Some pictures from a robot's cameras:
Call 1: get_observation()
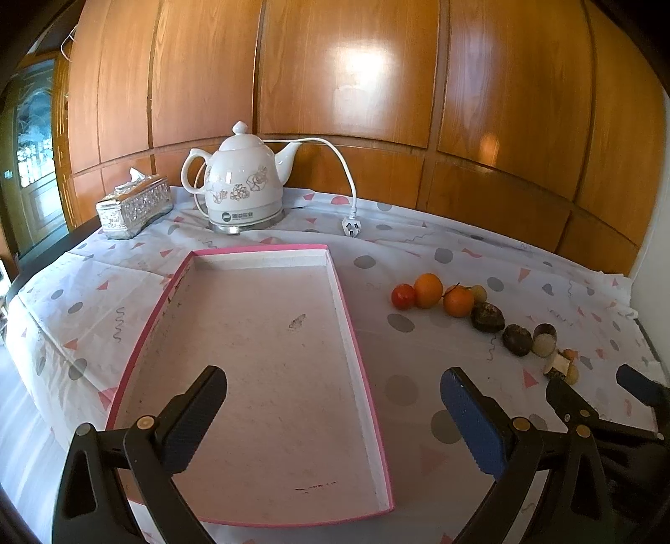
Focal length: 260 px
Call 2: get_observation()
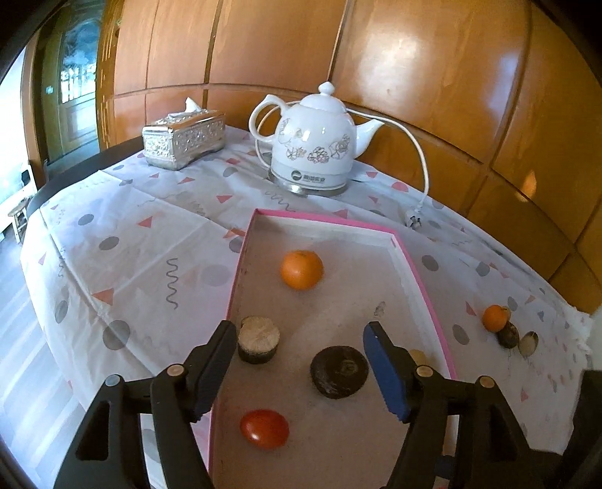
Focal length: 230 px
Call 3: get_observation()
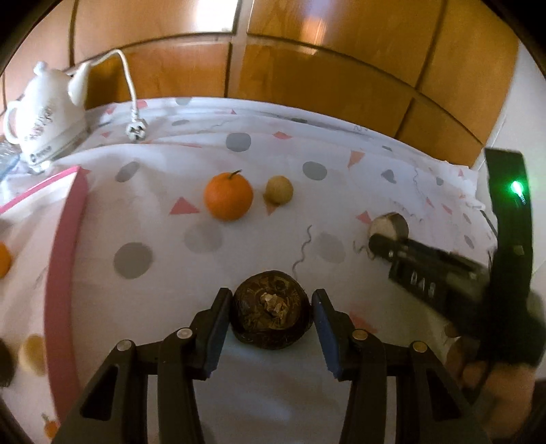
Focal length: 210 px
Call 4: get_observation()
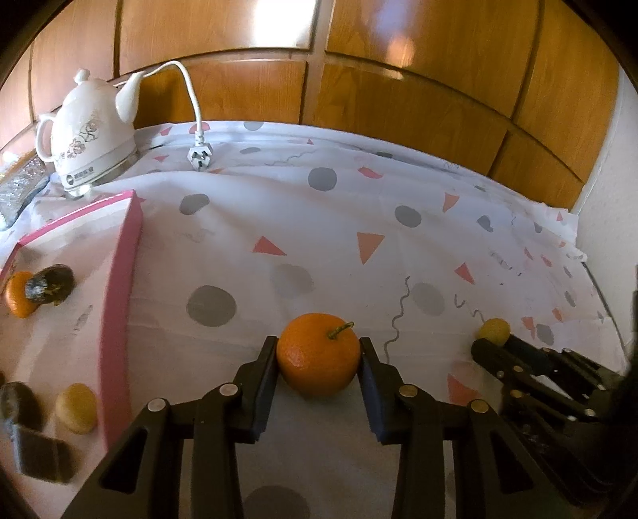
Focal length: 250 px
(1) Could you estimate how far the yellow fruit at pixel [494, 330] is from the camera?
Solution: 14.0 centimeters
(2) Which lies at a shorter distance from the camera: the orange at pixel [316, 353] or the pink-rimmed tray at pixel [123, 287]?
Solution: the orange
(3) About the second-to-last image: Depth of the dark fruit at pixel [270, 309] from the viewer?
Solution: 9.7 centimeters
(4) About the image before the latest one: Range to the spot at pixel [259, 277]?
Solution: 10.8 centimeters
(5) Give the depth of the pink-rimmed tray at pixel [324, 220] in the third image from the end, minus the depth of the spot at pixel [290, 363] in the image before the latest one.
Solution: 16.7 centimeters
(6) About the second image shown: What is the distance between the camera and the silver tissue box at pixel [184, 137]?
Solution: 36.2 centimeters
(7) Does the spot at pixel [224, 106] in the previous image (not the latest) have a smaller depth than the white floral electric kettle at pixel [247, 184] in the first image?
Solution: yep
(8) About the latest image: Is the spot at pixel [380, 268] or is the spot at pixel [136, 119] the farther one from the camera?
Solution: the spot at pixel [136, 119]
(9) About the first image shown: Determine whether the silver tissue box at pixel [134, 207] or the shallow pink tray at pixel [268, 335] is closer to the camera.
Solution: the shallow pink tray
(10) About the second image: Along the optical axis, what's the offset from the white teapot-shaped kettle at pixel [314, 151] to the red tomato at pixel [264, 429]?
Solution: -21.8 centimeters
